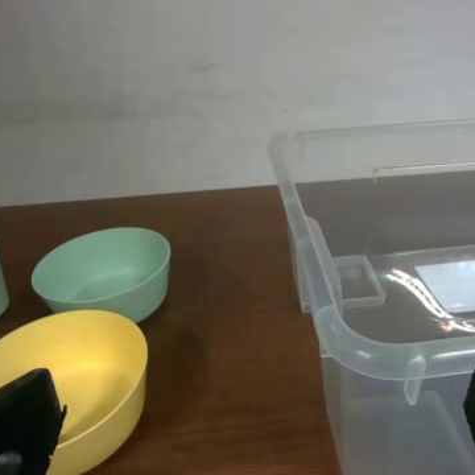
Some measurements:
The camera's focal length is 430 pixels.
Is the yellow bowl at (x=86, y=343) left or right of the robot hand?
Left
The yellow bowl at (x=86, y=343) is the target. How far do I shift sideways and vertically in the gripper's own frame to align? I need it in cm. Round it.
13 centimetres to the left; 14 centimetres down
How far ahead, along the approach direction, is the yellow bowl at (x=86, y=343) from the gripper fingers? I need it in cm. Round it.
About 18 centimetres
